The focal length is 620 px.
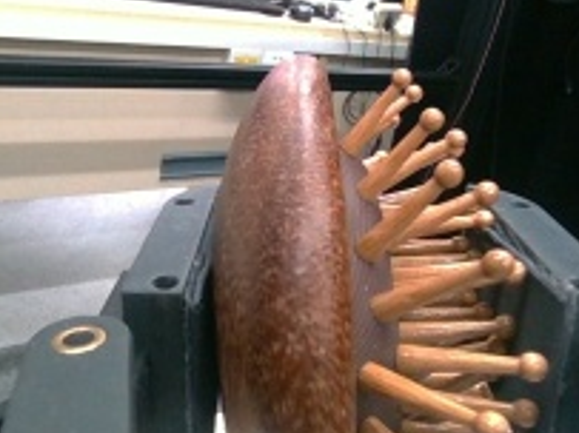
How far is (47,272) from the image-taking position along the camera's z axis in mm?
1636

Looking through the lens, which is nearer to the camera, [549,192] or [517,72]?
[517,72]

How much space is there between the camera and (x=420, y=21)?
1290 mm

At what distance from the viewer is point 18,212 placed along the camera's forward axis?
188.0 cm

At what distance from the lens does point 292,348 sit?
70 mm

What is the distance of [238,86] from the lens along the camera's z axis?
42.64 inches

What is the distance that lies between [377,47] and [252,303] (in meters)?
1.561

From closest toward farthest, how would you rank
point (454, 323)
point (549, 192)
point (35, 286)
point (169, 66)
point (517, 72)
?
point (454, 323) < point (169, 66) < point (517, 72) < point (549, 192) < point (35, 286)

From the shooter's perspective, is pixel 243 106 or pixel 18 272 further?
pixel 18 272

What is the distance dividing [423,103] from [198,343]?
4.367 ft

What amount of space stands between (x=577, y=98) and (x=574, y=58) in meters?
0.088

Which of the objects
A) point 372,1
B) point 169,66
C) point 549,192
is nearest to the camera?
point 169,66

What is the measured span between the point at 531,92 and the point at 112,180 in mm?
969

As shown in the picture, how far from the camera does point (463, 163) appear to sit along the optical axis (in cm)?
141.8

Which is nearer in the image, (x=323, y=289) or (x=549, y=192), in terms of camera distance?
(x=323, y=289)

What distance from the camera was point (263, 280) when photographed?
0.074m

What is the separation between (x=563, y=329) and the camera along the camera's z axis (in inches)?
3.16

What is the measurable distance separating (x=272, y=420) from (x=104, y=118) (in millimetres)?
1337

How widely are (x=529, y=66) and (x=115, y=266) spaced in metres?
1.172

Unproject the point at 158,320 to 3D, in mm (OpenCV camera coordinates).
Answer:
(-17, 13, 79)

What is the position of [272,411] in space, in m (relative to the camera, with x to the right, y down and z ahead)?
(-0.002, 0.022, 0.071)

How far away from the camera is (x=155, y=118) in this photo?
1.385 m

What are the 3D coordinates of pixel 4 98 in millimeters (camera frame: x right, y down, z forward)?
(-559, -232, 1199)
